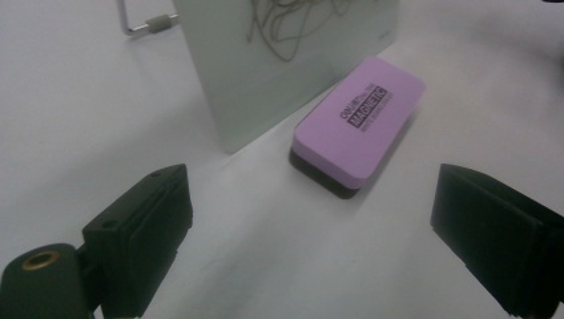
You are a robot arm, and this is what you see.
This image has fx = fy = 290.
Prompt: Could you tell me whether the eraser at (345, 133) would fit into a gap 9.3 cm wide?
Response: Yes.

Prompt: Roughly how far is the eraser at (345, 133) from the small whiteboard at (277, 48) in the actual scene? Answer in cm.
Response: 6.7 cm

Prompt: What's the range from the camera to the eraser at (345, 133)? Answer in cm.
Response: Depth: 17.1 cm.

